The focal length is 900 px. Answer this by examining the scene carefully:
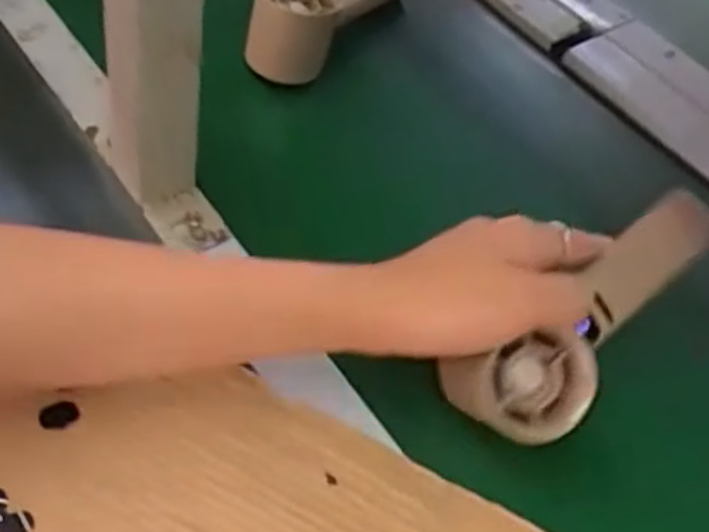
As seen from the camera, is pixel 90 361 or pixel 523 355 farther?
pixel 523 355

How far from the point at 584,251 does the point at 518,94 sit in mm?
236

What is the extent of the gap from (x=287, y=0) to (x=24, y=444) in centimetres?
35.3

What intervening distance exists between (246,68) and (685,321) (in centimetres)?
34.9

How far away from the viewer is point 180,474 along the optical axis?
428 mm

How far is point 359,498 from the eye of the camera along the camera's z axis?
17.18 inches

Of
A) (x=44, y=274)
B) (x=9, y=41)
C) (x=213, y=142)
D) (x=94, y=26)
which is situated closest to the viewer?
(x=44, y=274)

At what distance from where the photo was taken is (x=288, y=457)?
1.452 ft

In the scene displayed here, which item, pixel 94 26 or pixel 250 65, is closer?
pixel 250 65

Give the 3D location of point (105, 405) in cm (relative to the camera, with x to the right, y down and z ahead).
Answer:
(-12.6, 7.1, 44.5)

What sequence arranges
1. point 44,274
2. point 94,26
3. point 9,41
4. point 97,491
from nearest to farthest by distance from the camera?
point 44,274 < point 97,491 < point 9,41 < point 94,26

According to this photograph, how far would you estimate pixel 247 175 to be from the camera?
2.371 feet

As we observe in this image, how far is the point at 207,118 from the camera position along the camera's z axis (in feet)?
2.191

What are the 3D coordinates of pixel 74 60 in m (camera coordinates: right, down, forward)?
(-0.198, -0.146, 0.618)

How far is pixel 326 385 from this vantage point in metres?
0.502

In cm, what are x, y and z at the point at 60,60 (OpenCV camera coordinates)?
(-20.9, -14.6, 62.0)

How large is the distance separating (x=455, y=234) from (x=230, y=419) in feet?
0.479

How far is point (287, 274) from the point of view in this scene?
410 mm

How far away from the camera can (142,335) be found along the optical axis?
0.394 metres

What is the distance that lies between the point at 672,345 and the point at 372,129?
0.849 ft

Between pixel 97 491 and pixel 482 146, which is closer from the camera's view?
pixel 97 491

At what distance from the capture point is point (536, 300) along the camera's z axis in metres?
0.422

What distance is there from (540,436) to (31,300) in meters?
0.249
